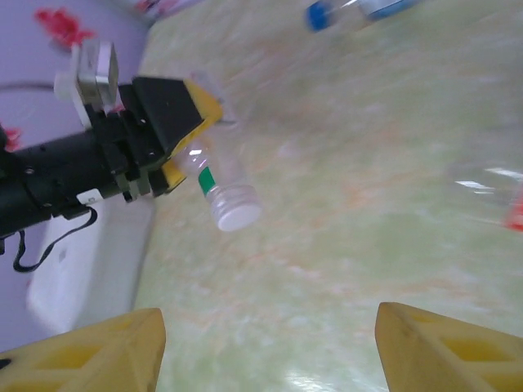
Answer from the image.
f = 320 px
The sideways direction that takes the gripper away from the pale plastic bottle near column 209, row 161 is right.
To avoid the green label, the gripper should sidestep right.
